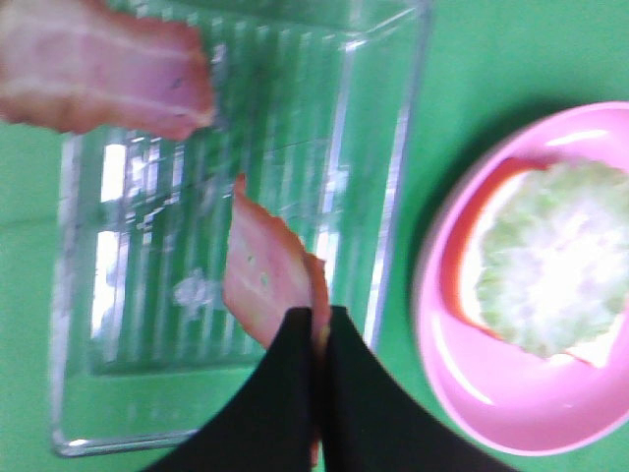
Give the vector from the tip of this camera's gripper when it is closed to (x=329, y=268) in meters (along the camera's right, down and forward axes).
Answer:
(0.009, -0.002, 0.139)

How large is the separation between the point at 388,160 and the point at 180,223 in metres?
0.112

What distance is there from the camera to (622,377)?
32.4 centimetres

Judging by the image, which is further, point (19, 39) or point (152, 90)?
point (152, 90)

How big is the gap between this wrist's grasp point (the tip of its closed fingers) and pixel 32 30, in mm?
110

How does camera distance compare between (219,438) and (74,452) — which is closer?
(219,438)

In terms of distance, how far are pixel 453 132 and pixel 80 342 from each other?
21.7 centimetres

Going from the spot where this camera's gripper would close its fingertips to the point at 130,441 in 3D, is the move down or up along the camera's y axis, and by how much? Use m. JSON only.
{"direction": "down", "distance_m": 0.059}

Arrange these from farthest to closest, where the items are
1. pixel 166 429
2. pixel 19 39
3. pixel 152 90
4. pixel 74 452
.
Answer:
pixel 166 429 → pixel 152 90 → pixel 74 452 → pixel 19 39

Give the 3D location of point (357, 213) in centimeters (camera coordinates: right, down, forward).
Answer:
(2.4, 0.0, 25.5)

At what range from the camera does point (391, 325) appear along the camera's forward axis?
0.920ft

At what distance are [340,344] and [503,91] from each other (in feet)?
0.730

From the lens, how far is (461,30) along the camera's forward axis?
0.844 ft

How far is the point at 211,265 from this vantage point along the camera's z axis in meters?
0.241

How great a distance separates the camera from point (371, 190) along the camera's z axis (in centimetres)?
25.7

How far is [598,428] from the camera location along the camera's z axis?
309mm

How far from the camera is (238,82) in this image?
0.230 meters

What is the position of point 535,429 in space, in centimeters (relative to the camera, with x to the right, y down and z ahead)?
(13.8, 13.3, 30.4)

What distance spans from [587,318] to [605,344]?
0.107ft

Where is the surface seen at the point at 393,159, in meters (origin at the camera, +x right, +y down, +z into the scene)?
(0.043, -0.029, 0.259)

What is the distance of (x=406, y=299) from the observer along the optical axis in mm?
280

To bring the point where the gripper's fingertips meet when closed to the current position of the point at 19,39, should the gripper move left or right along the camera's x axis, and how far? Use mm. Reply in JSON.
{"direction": "left", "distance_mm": 76}

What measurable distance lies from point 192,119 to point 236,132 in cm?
2.2

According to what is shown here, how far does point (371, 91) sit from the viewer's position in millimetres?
246

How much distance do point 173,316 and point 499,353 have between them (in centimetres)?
19.9

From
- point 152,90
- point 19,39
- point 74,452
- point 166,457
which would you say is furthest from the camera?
point 152,90

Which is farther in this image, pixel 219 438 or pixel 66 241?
pixel 66 241
